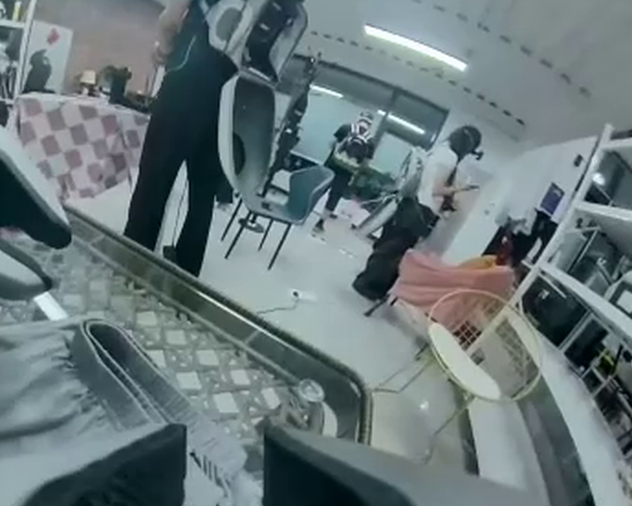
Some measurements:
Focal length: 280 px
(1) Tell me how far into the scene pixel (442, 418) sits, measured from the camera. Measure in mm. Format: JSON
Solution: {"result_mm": 1518}
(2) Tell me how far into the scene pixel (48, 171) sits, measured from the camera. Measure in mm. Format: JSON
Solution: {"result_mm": 763}
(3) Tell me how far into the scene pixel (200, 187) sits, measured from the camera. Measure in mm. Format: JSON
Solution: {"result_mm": 1080}
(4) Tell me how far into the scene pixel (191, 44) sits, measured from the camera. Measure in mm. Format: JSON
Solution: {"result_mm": 745}
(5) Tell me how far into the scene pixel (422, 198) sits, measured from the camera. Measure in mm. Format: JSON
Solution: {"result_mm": 2359}
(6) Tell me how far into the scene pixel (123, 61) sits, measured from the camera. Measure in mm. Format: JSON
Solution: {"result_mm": 3103}
